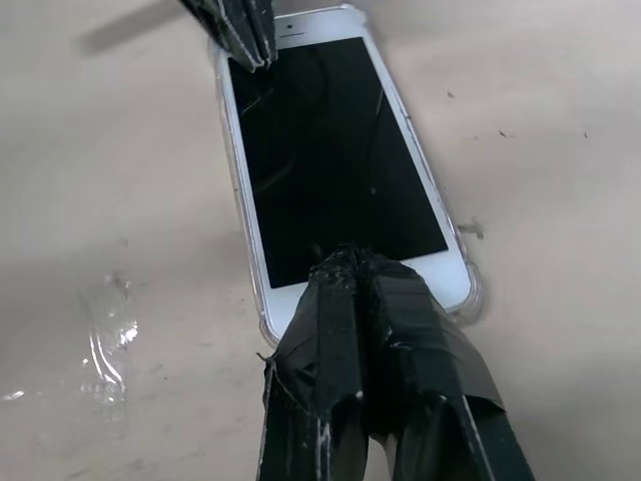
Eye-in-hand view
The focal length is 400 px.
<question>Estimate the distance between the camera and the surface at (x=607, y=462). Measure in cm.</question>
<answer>Estimated at 8.4 cm.</answer>
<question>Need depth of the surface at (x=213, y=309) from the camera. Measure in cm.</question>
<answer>The surface at (x=213, y=309) sits about 10.4 cm away.</answer>
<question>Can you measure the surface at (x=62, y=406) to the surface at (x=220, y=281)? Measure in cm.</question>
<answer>roughly 4.9 cm</answer>
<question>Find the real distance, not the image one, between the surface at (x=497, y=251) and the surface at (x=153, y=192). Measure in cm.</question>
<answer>Approximately 9.9 cm.</answer>
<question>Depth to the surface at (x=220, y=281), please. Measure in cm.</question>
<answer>Around 10.7 cm.</answer>
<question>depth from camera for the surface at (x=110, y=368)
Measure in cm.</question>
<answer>10.0 cm, roughly.</answer>
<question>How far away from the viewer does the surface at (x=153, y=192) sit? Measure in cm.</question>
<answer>Around 11.7 cm.</answer>
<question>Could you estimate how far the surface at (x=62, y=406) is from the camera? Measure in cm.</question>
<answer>9.7 cm, roughly.</answer>
